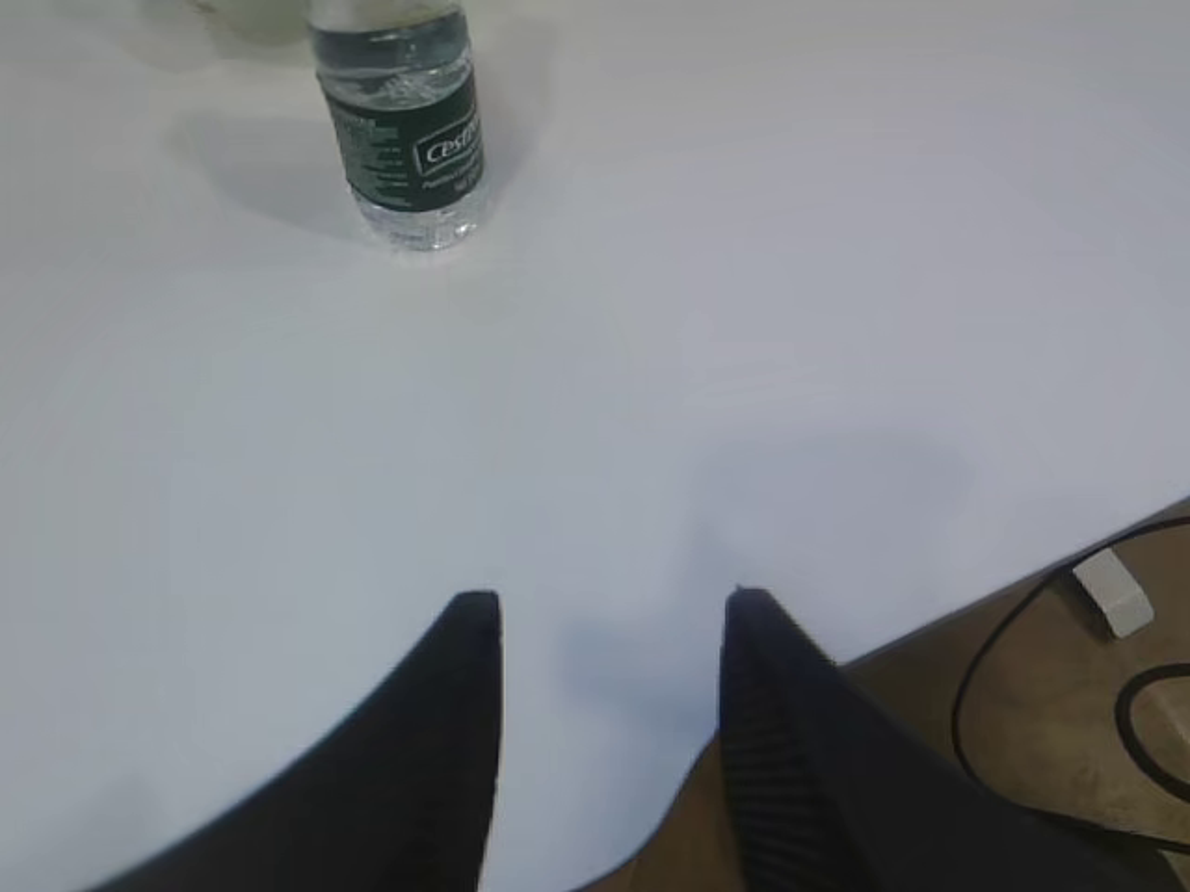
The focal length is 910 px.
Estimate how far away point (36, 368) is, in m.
0.379
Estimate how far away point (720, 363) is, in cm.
38.6
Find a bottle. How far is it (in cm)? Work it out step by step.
Location: (395, 56)
Edges: (336, 130), (476, 110)
Apparent size = √((476 − 336)² + (130 − 110)²) = 141 px
Real size ≈ 5.5 cm
Distance from the camera = focal length × real size ÷ apparent size = 910 × 5.5 ÷ 141 = 35.5 cm
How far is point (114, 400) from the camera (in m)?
0.372
